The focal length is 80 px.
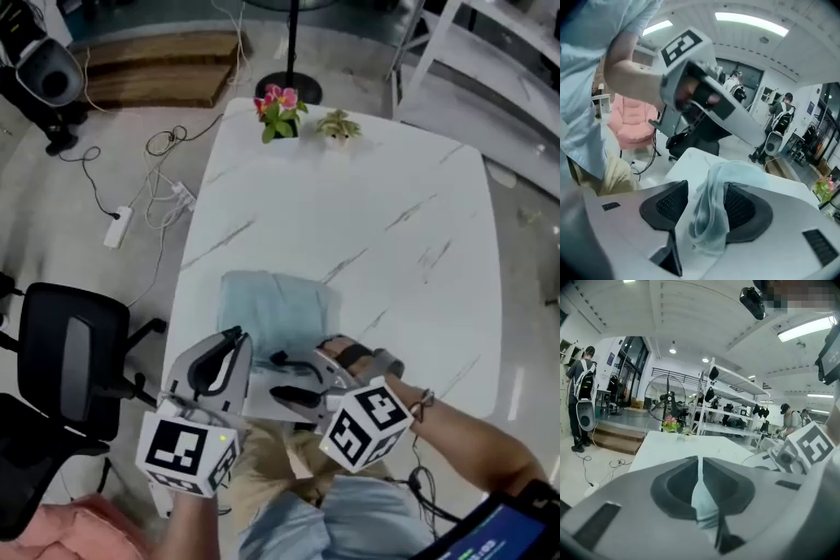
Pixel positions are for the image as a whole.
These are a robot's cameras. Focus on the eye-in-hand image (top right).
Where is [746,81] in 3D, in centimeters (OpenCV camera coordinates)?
(157.4, -204.9, 225.1)

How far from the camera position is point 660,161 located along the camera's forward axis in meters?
1.220

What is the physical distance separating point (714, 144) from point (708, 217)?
0.908m

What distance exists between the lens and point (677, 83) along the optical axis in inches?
3.94

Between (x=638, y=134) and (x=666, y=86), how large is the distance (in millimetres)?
1049

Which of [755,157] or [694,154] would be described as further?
[755,157]

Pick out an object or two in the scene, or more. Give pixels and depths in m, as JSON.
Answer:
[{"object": "pink armchair", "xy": [635, 123], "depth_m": 1.035}]

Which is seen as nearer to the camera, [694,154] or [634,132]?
[694,154]

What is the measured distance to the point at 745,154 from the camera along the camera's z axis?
6.203 ft

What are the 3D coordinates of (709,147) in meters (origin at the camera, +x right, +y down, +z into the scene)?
(0.103, 0.091, 0.936)

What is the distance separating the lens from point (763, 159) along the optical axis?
175.2 cm

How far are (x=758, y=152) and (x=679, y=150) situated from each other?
1.906 m

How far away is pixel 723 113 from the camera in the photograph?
10.2 cm

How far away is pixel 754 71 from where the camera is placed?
2.021 meters

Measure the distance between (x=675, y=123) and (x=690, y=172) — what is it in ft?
0.479

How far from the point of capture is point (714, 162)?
0.907 ft

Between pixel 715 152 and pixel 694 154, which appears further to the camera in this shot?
pixel 715 152

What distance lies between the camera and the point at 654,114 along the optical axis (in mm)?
1072
